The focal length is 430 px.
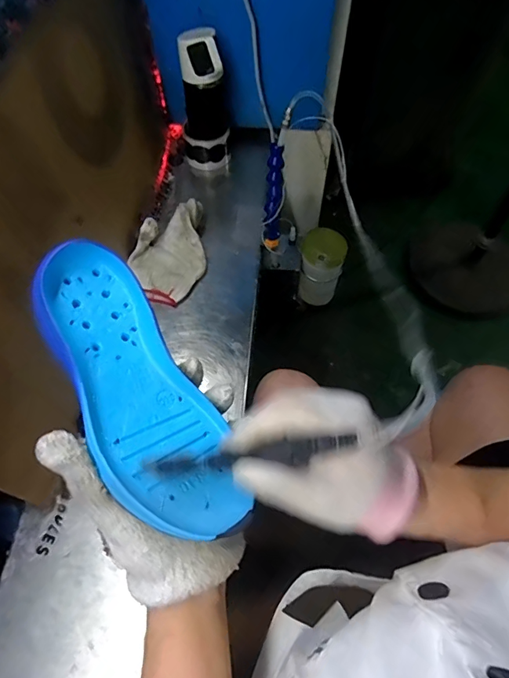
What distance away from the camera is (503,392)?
58.8cm

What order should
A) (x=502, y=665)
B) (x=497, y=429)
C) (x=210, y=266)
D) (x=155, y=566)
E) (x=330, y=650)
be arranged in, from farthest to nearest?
1. (x=210, y=266)
2. (x=497, y=429)
3. (x=155, y=566)
4. (x=330, y=650)
5. (x=502, y=665)

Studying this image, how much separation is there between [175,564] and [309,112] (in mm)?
568

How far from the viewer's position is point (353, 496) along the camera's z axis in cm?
25.9

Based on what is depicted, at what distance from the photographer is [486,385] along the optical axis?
596 millimetres

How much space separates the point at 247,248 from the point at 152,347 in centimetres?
40.2

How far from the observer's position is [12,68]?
15.72 inches

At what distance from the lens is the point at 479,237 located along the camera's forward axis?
4.720ft

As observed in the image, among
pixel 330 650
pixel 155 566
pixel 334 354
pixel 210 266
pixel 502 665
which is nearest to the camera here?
pixel 502 665

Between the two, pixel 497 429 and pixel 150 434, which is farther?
pixel 497 429

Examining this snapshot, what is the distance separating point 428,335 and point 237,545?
1.294 m

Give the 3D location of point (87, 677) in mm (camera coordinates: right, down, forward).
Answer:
(-159, 321, 412)

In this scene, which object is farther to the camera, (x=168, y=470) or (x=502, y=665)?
(x=168, y=470)

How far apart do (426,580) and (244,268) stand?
485 millimetres

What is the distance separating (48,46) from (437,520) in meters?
0.571

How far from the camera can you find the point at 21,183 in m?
0.411

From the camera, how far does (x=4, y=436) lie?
41.0cm

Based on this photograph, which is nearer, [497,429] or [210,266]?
[497,429]

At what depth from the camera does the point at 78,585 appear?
0.447 m

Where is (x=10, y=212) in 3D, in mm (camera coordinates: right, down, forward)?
(-224, -116, 398)

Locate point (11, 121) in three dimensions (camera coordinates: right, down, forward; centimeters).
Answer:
(-22.2, -19.8, 39.6)

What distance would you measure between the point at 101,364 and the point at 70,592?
283mm

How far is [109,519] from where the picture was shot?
0.934 feet
